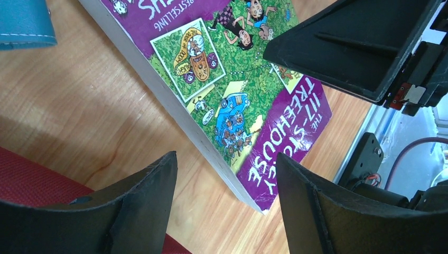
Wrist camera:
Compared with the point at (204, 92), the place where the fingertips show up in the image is lower.
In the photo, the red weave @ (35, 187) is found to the left of the gripper.
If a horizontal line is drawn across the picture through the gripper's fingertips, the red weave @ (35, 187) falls below it.
